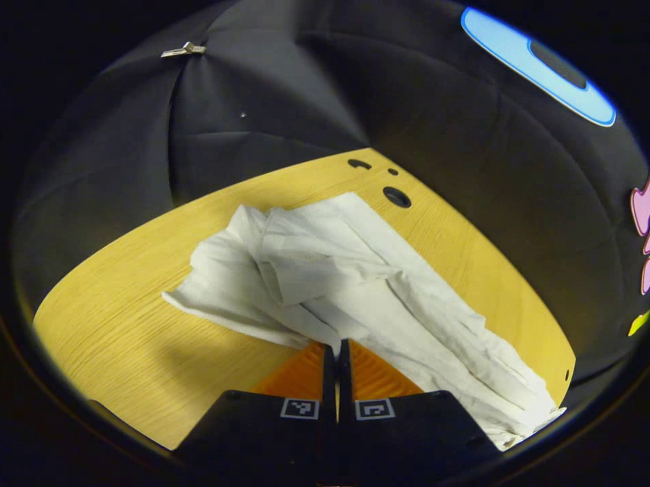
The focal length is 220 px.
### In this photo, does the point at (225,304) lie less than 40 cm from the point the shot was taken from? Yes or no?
yes

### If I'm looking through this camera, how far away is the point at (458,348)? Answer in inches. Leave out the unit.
6.6

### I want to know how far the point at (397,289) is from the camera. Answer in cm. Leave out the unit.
20.4

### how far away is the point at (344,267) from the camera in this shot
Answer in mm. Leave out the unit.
193

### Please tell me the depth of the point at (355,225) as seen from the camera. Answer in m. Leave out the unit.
0.257

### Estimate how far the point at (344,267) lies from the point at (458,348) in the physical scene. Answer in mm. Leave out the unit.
155

